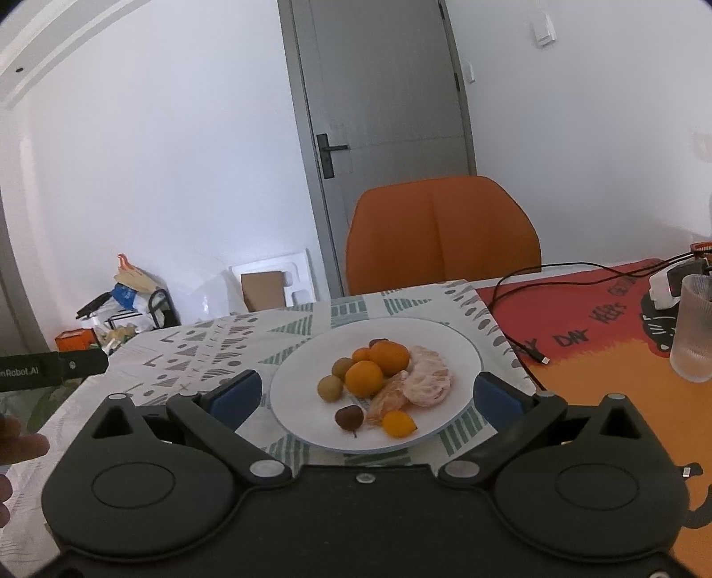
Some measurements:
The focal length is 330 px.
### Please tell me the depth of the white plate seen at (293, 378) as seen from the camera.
34.0 cm

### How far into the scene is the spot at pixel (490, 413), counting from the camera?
10.8 cm

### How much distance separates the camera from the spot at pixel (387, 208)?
78.6 cm

